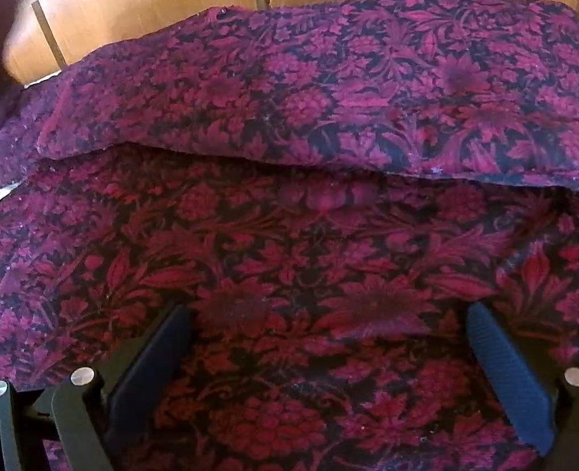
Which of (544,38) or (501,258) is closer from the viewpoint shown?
(501,258)

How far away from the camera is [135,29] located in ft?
1.313

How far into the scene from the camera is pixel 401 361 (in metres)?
0.094

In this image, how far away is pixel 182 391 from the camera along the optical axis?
10.0 centimetres

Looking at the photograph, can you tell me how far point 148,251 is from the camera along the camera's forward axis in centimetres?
13.5

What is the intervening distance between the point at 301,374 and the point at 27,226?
0.182 meters

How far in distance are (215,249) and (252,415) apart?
0.063m

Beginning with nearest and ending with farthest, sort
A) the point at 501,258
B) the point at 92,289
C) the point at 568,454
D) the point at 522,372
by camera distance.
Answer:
the point at 568,454, the point at 522,372, the point at 501,258, the point at 92,289

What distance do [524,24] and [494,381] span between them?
188 millimetres

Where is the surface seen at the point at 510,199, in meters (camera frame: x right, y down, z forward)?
(0.087, -0.013, 0.118)

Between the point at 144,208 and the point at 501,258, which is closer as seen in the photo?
the point at 501,258

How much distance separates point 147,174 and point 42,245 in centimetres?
7.3

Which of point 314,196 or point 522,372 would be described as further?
point 314,196

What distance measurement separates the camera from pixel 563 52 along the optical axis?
12.5 centimetres

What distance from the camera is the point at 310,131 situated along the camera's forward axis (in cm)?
13.8

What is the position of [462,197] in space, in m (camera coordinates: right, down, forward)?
(0.067, -0.014, 0.124)

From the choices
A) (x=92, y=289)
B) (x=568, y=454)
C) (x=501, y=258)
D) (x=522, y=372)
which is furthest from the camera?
(x=92, y=289)

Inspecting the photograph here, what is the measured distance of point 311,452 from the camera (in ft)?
0.271

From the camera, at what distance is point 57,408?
0.189ft

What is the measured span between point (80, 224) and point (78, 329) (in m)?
0.059

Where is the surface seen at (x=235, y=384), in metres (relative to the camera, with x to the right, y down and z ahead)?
(-0.017, 0.045, 0.099)

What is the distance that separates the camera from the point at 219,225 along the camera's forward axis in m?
0.137

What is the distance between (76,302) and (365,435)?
121 millimetres
